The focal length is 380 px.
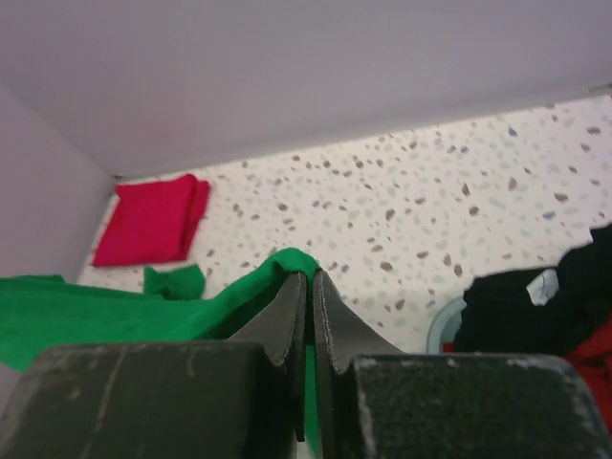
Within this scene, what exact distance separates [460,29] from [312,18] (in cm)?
24.2

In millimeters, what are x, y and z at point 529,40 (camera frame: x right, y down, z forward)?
(357, -322, 615)

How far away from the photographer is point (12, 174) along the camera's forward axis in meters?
0.787

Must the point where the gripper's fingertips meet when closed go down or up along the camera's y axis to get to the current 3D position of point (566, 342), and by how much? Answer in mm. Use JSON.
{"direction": "down", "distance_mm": 95}

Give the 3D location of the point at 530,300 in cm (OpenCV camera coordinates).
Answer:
(24.3, 7.3, 41.8)

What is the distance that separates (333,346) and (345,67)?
2.269 ft

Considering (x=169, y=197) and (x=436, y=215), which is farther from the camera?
(x=169, y=197)

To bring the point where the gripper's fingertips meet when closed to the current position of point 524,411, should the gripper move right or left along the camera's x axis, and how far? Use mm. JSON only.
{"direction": "right", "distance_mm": 18}

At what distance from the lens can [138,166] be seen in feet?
3.212

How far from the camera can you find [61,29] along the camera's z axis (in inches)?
25.88

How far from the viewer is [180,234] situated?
77.1 centimetres

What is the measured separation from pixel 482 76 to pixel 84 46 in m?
0.730

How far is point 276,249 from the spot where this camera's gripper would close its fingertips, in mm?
573

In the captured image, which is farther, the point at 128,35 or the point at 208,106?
the point at 208,106

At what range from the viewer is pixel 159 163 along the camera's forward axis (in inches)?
37.64

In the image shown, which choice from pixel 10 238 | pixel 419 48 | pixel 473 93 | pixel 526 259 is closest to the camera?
pixel 526 259

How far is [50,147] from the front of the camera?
873 millimetres

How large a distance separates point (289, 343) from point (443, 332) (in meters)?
0.446

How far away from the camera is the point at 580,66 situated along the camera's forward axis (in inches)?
25.52

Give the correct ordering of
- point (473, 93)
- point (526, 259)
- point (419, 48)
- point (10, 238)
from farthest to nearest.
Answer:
1. point (10, 238)
2. point (473, 93)
3. point (419, 48)
4. point (526, 259)

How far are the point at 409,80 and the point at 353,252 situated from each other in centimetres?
33.8

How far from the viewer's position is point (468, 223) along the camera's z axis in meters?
0.621

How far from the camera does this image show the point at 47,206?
33.59 inches

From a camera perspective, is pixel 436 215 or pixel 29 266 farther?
pixel 29 266

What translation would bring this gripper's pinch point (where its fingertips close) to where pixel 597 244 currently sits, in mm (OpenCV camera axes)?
(305, -8, 249)

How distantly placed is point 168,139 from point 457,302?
726 mm

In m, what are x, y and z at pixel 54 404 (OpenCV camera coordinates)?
(-0.021, 0.014, 0.031)
